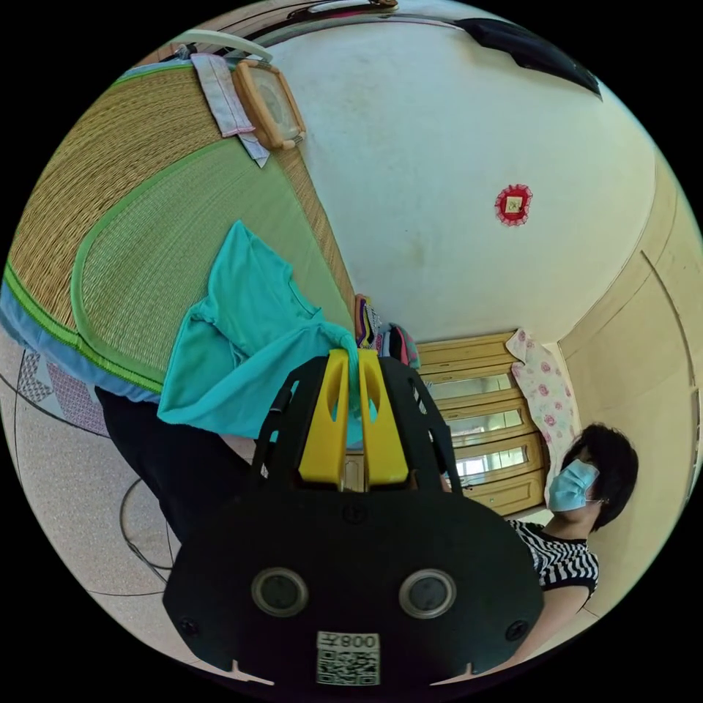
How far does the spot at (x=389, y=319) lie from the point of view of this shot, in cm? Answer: Around 259.0 cm
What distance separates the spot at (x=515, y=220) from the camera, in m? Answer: Around 1.169 m
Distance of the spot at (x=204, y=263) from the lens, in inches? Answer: Around 15.1 in
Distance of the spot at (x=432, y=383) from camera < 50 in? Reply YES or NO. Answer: NO
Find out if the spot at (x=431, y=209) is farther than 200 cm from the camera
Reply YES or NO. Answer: NO
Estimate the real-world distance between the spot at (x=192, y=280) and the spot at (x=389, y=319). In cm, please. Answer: Around 240.3 cm
